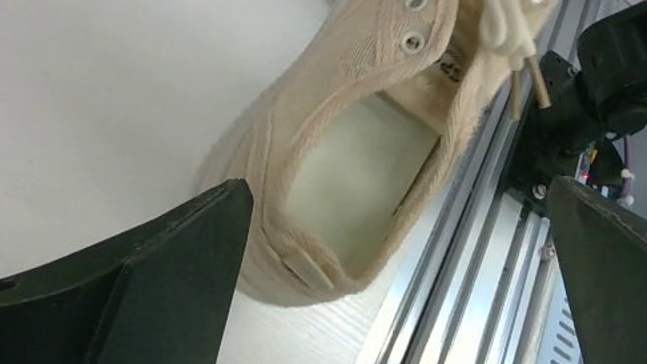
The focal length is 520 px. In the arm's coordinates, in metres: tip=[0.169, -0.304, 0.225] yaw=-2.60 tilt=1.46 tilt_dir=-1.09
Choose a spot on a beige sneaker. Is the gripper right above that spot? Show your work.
Beige sneaker: at (358, 134)
Spot straight below the gripper: (348, 234)
Error right in the picture ≈ -0.002 m
Error up in the picture ≈ 0.035 m
Picture right, in the arm's axes = (cos(yaw), sin(yaw)) = (cos(-2.60), sin(-2.60)) = (-0.857, -0.516)
Picture up, in the arm's axes = (-sin(yaw), cos(yaw)) = (0.516, -0.857)
Move = error right · picture right + error up · picture up = -0.002 · (-0.857, -0.516) + 0.035 · (0.516, -0.857) = (0.020, -0.029) m
Goal = tip + move = (0.169, -0.304) + (0.020, -0.029) = (0.189, -0.333) m
Distance to move = √(0.020² + (-0.029)²) = 0.035 m
Lined up (within 0.02 m)? 0.035 ≥ 0.02, so no
